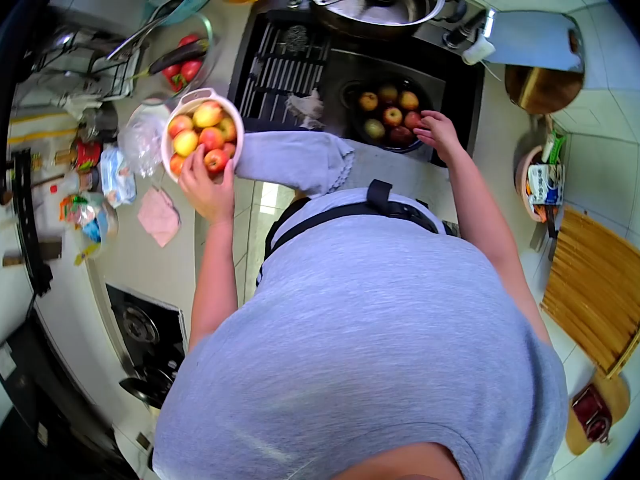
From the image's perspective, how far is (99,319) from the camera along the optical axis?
76.8 cm

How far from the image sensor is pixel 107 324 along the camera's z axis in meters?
0.793

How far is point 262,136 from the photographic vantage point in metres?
0.555

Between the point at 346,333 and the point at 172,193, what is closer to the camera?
the point at 346,333

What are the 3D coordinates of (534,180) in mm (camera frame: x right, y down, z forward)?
(594, -162, 467)

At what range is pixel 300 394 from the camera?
0.139m

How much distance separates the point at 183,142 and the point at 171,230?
0.311 meters

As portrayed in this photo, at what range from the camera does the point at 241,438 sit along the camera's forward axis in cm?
12.1

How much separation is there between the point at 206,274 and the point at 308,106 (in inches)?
17.65

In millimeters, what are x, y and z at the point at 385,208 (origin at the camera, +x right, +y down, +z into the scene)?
(86, -41, 313)

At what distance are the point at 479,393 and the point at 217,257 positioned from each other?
0.437m

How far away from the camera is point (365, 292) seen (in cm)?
18.3

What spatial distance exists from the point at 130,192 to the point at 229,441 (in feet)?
2.480

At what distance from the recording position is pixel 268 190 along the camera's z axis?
87.35 inches

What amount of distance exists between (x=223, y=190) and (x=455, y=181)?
0.435 metres

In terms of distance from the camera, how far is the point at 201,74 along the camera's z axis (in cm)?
47.0

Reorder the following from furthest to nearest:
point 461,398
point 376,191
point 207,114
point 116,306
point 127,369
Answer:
point 127,369 → point 116,306 → point 207,114 → point 376,191 → point 461,398

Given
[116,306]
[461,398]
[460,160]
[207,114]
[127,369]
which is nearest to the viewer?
[461,398]

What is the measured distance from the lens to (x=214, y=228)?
0.435 m

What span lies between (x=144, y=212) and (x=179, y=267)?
0.214m

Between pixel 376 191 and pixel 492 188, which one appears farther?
pixel 492 188

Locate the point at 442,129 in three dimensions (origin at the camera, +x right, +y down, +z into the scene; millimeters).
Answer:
(244, -218, 408)

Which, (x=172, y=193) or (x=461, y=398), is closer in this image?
(x=461, y=398)
